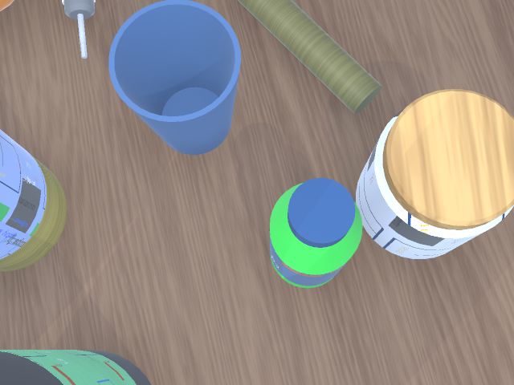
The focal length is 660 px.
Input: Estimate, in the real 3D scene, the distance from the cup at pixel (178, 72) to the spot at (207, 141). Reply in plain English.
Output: Close to 52 mm.
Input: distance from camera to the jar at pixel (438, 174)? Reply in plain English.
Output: I'd say 319 mm.
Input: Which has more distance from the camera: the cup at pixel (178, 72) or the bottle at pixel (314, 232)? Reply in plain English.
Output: Farther: the cup
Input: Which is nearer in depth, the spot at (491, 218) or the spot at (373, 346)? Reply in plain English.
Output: Pretty sure it's the spot at (491, 218).
